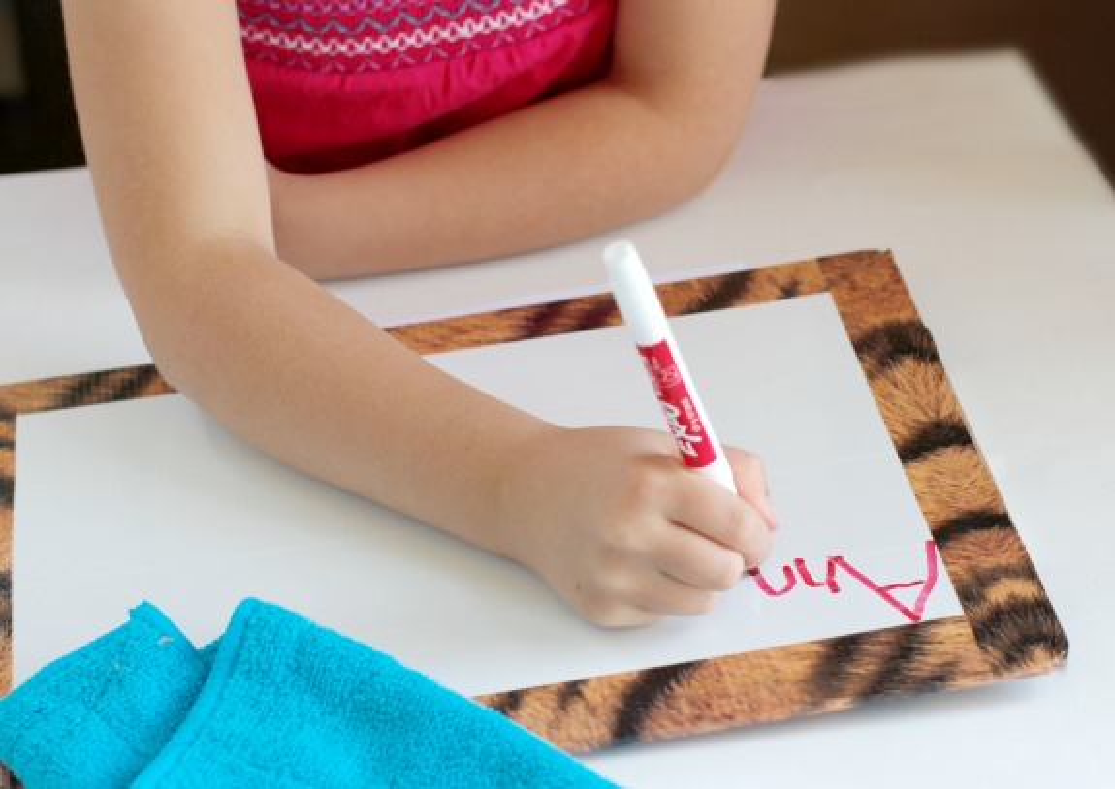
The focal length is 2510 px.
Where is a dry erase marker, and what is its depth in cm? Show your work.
Position in the image: (664, 363)
Edges: (613, 243), (732, 491)
Apparent size = √((732 − 613)² + (491 − 243)²) = 275 px
Physical size ≈ 8.6 cm
Depth = focal length × physical size ÷ apparent size = 2510 × 8.6 ÷ 275 = 78.5 cm
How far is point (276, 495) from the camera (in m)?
0.893
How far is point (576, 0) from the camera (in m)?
1.067
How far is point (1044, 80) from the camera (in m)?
1.072
